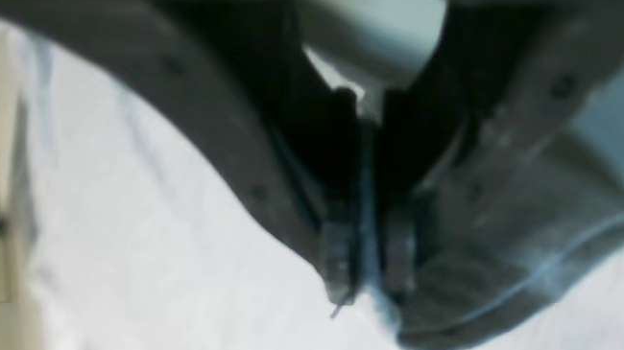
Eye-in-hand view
[INFO] the spot at (597,251) depth value: 14 centimetres
[INFO] sensor-to-spot at (164,285) distance: 40 centimetres
[INFO] larger camera distance the spot at (153,294) or the spot at (1,170): The spot at (1,170)
[INFO] how much farther the spot at (26,221) is than the spot at (612,258): 56 centimetres
[INFO] the spot at (44,171) depth (from camera): 59 centimetres
[INFO] distance the spot at (612,258) to the spot at (153,294): 36 centimetres
